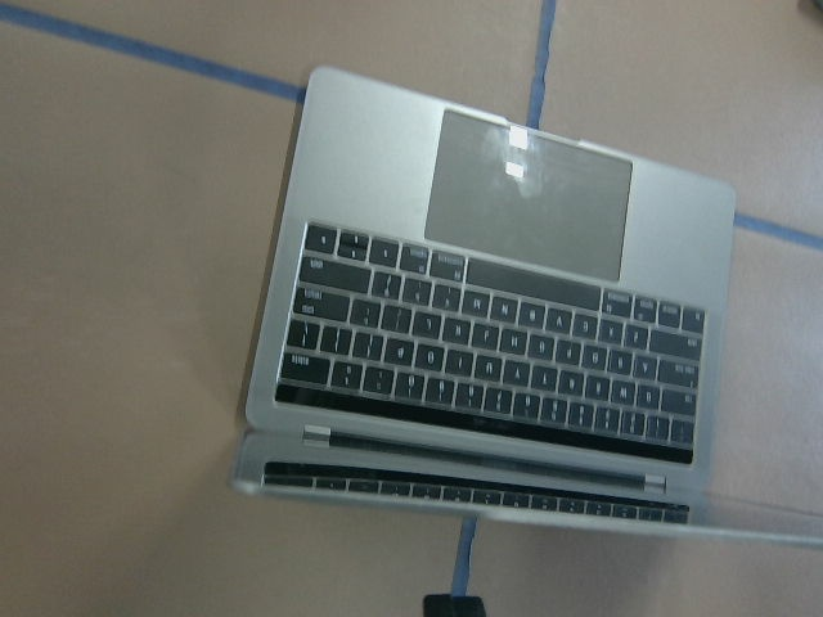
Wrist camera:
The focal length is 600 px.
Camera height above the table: 35.6 centimeters
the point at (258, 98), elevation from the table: 0.0 centimeters
